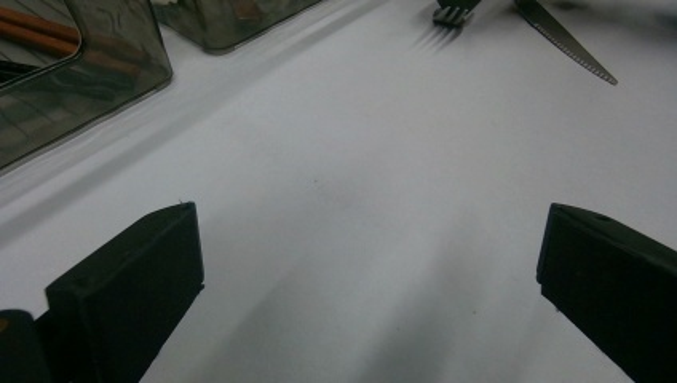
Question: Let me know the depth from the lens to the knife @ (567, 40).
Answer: Looking through the camera, the knife @ (567, 40) is about 248 mm away.

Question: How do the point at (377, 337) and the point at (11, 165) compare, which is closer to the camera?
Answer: The nearer to the camera, of the point at (377, 337) and the point at (11, 165), is the point at (377, 337).

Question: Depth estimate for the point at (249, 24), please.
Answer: In camera coordinates, the point at (249, 24) has a depth of 202 mm.

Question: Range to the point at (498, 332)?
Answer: The camera sees the point at (498, 332) at a depth of 124 mm.

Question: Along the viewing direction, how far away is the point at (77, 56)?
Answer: The camera is separated from the point at (77, 56) by 138 mm.

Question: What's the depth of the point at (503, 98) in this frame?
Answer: Measured from the camera, the point at (503, 98) is 204 mm away.

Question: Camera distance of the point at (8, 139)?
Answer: In this image, the depth of the point at (8, 139) is roughly 135 mm.

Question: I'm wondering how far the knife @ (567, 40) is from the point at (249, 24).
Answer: The vector from the point at (249, 24) to the knife @ (567, 40) has a length of 222 mm.

